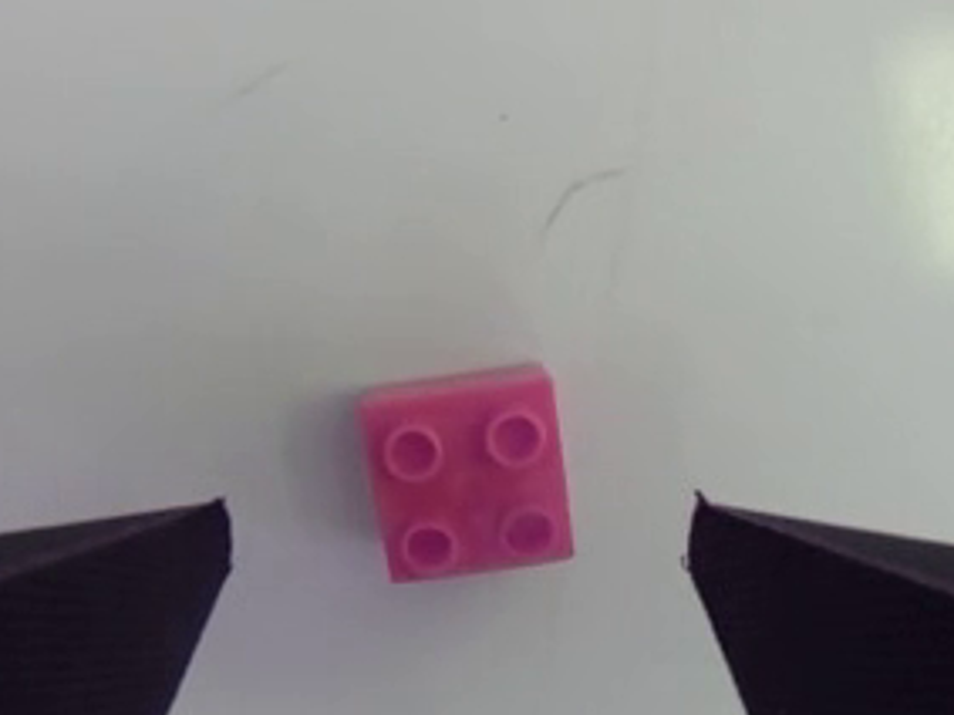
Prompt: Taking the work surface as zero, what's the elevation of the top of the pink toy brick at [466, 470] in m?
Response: 0.023 metres

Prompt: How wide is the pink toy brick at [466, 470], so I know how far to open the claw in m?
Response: 0.031 metres

